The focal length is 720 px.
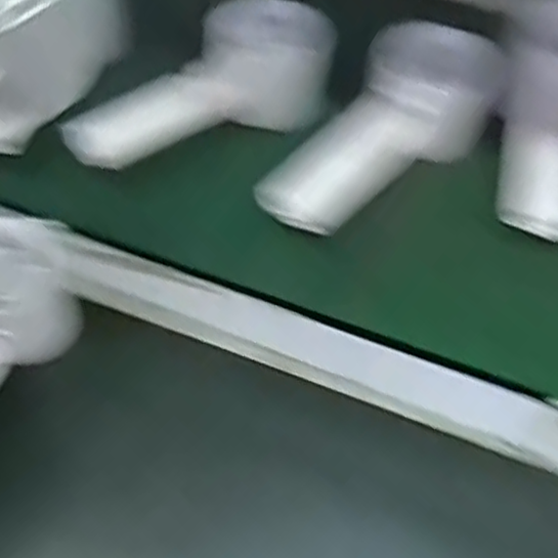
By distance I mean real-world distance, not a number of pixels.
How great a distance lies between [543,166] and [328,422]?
252mm

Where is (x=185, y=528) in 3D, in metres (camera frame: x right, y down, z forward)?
(-0.077, 0.208, 0.564)

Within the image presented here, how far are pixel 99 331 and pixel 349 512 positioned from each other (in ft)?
0.908

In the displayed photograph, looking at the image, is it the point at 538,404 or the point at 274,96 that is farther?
the point at 274,96

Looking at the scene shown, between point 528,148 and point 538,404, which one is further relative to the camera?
point 528,148

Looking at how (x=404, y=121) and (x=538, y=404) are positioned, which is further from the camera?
(x=404, y=121)

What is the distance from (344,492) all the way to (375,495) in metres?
0.026

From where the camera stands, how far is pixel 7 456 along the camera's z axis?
46.6 centimetres

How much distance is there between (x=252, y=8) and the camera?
0.480 m

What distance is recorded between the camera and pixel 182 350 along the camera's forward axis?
51.5cm

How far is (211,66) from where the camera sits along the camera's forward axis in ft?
1.577

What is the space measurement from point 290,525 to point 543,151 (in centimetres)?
34.2

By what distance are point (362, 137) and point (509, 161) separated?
0.089 meters

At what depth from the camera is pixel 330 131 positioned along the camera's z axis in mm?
458

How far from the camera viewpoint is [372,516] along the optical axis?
0.594m

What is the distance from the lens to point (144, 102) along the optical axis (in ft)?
1.540

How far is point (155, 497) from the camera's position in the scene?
0.551 meters

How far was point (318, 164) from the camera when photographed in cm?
44.4

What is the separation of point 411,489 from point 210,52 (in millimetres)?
372

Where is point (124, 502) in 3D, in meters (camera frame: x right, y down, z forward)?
(-0.122, 0.177, 0.536)

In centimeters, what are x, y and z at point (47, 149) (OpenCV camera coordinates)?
(-16.6, -8.8, 52.3)
